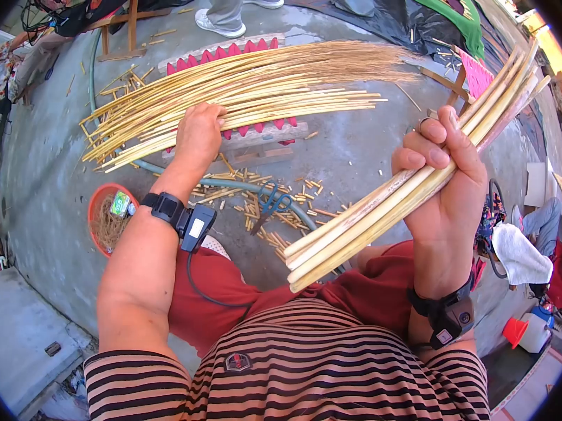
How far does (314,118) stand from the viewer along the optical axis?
0.66 metres

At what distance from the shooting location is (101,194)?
1.878 ft

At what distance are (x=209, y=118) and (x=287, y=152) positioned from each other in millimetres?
366

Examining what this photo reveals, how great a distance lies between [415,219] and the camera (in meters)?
0.15

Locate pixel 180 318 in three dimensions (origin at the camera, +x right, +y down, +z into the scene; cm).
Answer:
(-16.5, 18.0, 29.7)

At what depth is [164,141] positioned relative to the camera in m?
0.37

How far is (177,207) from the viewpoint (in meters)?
0.26

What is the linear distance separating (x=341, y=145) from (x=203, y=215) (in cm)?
54.5

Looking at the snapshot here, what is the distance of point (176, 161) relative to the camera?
0.28 meters

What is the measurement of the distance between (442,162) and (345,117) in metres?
0.63

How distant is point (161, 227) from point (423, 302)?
0.31 m

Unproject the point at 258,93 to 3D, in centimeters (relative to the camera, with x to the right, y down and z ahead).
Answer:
(-4.0, -22.0, 36.2)

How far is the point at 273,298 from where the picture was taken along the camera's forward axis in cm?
38.4

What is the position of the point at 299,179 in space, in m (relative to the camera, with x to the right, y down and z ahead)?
(0.060, -0.099, 0.678)

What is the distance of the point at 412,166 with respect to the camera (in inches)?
5.27

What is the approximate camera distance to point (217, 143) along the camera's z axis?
1.016 feet

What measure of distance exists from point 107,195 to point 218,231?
44.3 cm
